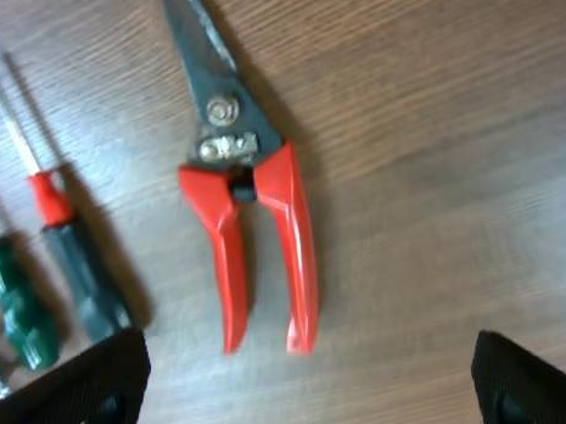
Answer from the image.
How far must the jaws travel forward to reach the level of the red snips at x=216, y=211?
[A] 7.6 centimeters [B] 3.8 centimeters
A
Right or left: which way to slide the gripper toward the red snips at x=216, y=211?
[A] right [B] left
B
